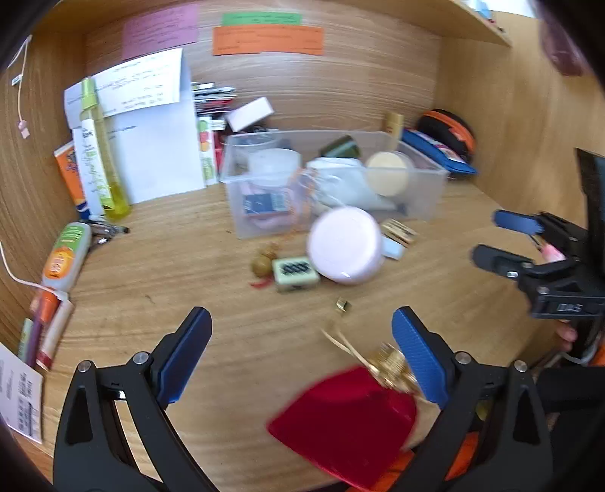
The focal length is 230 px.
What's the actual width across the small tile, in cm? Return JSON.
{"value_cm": 3.4}
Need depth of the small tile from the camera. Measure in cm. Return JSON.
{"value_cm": 19.1}
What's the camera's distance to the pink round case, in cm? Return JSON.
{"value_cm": 17.6}
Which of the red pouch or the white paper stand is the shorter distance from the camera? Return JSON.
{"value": "red pouch"}
